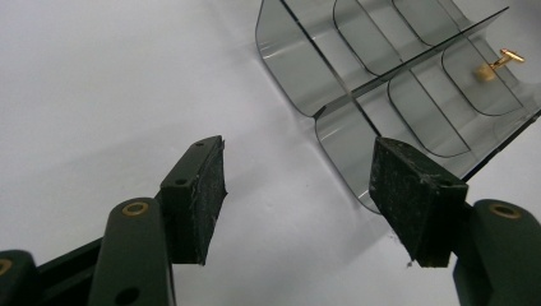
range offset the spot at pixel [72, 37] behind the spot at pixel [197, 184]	7 centimeters.
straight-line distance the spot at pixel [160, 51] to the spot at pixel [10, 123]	8 centimeters.
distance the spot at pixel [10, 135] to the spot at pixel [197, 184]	11 centimeters.
